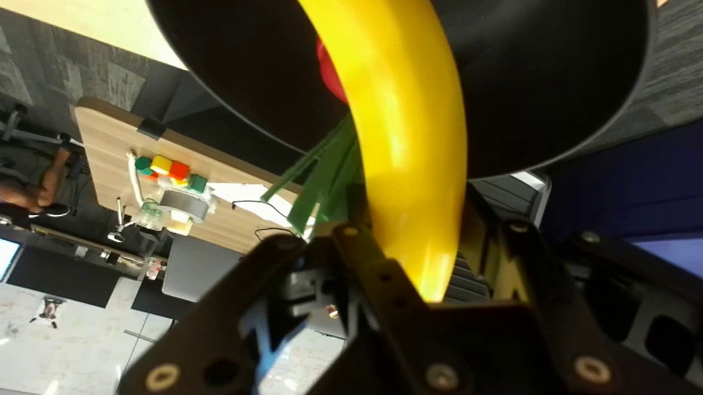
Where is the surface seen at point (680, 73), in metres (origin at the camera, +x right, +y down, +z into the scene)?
(0.806, -0.310, 0.994)

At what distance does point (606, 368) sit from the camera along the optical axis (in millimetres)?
70

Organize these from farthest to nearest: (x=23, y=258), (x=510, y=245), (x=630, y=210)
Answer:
(x=23, y=258) > (x=630, y=210) > (x=510, y=245)

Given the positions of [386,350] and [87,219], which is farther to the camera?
[87,219]

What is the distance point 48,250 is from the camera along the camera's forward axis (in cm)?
337.6

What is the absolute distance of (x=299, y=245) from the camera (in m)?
0.12

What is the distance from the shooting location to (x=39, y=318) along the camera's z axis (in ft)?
11.85

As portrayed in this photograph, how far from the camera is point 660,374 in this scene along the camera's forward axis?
76mm

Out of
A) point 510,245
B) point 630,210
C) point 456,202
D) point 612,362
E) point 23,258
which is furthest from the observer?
point 23,258

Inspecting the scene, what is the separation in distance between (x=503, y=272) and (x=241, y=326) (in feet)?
0.24

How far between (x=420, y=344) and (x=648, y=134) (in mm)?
1423

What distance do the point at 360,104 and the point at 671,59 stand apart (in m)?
1.17

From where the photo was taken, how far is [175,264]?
1.23m

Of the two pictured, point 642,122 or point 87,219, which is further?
point 87,219

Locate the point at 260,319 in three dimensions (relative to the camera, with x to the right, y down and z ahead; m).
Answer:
(-0.022, 0.029, 0.097)

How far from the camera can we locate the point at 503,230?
12.1cm

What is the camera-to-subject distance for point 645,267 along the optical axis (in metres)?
0.11

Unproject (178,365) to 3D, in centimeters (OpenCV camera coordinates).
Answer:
(-3.3, 3.1, 7.6)

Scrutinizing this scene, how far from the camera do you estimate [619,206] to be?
3.785ft

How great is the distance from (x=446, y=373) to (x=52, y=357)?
472.2 cm

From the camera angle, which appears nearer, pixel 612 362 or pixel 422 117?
pixel 612 362

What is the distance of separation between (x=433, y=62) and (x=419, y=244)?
0.200 feet

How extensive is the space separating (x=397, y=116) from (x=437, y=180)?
0.084 feet
